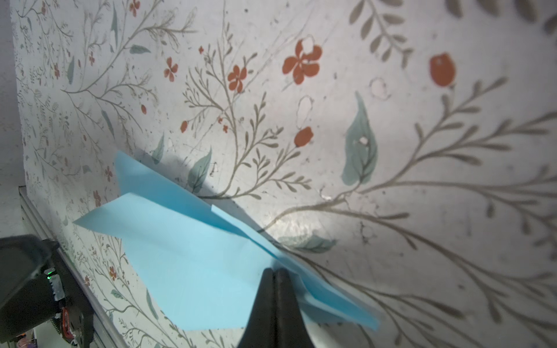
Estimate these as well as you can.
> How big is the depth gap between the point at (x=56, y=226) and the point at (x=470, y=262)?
~25 cm
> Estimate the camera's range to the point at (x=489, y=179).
~6 cm
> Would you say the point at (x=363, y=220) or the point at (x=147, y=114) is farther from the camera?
The point at (x=147, y=114)
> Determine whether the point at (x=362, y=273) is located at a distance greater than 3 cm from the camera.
Yes
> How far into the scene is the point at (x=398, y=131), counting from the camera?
~7 cm
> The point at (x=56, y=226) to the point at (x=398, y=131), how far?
~47 cm
